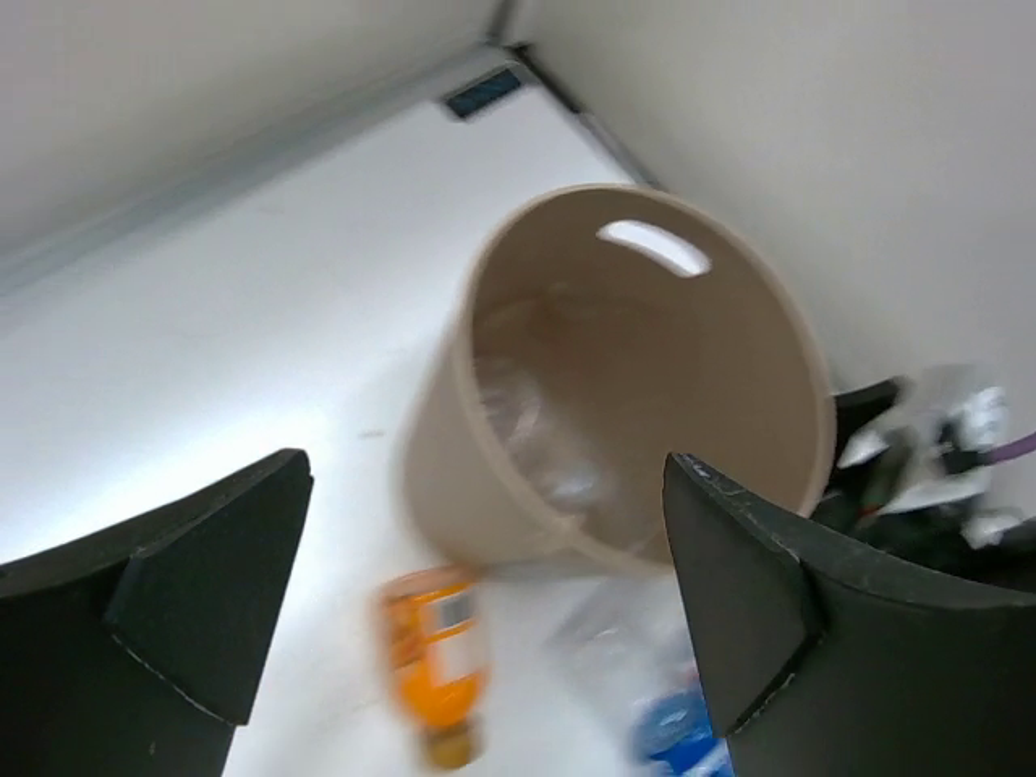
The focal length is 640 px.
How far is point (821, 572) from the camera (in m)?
0.077
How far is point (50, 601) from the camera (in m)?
0.068
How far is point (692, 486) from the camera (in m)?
0.126
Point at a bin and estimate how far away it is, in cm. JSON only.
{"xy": [620, 316], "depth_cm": 40.2}
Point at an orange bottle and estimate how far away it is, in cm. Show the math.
Location: (433, 638)
Opposite edges: (393, 678), (487, 660)
Span in pixels = √((487 − 393)² + (678 − 660)²) = 96 px
Real span ≈ 6.0 cm
Distance = focal length × real span / span in pixels = 640 × 6.0 / 96 = 40.0 cm
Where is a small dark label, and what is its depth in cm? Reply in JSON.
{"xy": [502, 81], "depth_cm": 65.6}
